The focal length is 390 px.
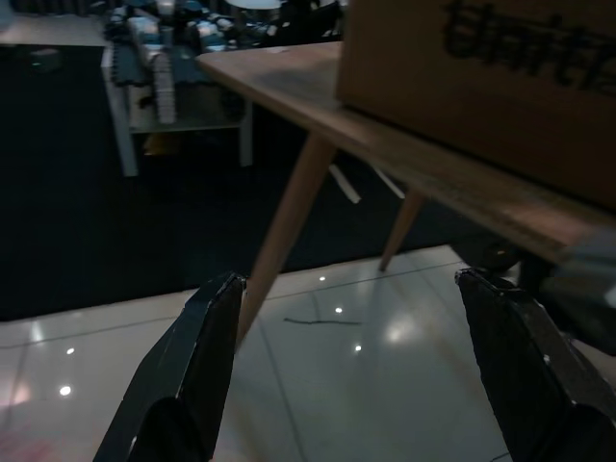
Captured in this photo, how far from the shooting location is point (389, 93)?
0.376m

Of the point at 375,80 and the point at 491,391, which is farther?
the point at 375,80

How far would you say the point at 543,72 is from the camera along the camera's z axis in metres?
0.279

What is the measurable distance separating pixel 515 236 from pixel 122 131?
142.4 centimetres

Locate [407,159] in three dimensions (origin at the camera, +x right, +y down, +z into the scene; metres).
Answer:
(0.082, -0.061, 0.339)

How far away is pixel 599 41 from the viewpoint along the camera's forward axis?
25.2cm

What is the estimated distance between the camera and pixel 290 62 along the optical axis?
1.785ft

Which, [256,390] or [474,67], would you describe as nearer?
[474,67]

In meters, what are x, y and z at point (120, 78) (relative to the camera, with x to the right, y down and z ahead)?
(-0.582, -0.458, 1.182)

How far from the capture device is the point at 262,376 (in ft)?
3.099

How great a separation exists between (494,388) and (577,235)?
234 mm

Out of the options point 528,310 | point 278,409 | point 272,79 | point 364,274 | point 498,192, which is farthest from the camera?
point 364,274

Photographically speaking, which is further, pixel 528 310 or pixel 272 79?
pixel 272 79

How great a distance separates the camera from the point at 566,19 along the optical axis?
258 mm

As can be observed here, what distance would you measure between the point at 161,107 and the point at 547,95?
3.507ft

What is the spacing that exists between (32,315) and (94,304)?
140mm

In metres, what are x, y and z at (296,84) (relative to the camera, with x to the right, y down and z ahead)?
(-0.019, -0.174, 0.470)

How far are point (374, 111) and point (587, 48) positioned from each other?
0.182 m

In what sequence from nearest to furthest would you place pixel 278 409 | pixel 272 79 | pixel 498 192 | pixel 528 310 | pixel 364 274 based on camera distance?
pixel 528 310 < pixel 498 192 < pixel 272 79 < pixel 278 409 < pixel 364 274

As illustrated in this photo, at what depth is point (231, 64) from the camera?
51.0 cm

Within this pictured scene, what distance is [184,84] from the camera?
4.012 ft

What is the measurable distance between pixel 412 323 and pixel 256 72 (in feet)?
2.849

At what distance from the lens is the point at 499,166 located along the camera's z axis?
33.4 cm
